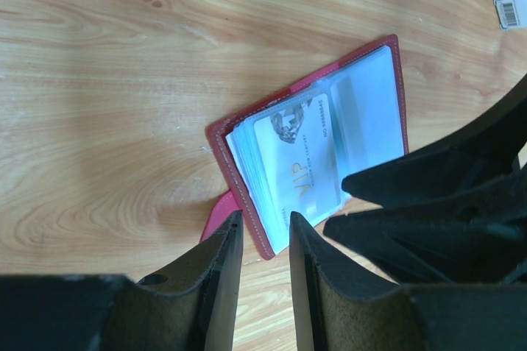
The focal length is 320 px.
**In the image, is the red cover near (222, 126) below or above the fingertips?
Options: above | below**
above

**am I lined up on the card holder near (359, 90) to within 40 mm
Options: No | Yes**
No

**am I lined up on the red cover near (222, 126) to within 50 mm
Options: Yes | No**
Yes

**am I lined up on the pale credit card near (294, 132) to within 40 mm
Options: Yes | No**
Yes

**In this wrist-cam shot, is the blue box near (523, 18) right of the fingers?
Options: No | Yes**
Yes

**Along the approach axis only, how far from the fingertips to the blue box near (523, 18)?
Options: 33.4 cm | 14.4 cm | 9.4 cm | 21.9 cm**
21.9 cm

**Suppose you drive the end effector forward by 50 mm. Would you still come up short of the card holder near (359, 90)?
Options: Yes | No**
Yes

